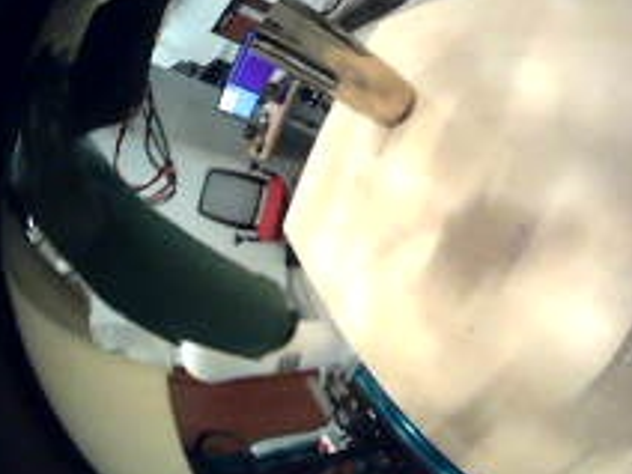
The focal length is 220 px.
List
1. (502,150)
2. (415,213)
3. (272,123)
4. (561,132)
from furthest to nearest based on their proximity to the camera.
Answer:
(272,123)
(415,213)
(502,150)
(561,132)

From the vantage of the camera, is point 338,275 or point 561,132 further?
point 338,275

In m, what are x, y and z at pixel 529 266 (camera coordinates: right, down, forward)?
(0.203, 0.039, 0.153)

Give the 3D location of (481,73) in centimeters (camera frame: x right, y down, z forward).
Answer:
(22.4, -24.4, 20.9)

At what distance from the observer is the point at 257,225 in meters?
2.040

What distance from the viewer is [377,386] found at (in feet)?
1.298

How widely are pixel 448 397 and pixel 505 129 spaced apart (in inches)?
13.73

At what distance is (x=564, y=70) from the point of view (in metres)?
0.100

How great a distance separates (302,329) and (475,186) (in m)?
0.396

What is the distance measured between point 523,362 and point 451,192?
222 millimetres

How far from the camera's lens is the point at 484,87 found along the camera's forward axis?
205mm

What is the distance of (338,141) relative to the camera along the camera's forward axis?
0.549 m

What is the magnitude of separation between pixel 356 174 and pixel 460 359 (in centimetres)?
38.0

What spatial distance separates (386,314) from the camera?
328 millimetres

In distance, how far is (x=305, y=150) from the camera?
98.65 inches

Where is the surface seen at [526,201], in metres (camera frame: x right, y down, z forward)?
(0.212, -0.032, 0.159)

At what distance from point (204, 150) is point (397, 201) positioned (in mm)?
2490

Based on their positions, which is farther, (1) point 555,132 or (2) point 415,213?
(2) point 415,213

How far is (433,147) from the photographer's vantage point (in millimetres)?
281

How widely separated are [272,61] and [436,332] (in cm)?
43.6

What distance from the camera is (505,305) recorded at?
0.172 m

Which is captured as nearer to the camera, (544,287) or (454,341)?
(544,287)

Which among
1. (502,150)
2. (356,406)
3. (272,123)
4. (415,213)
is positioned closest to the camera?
(502,150)
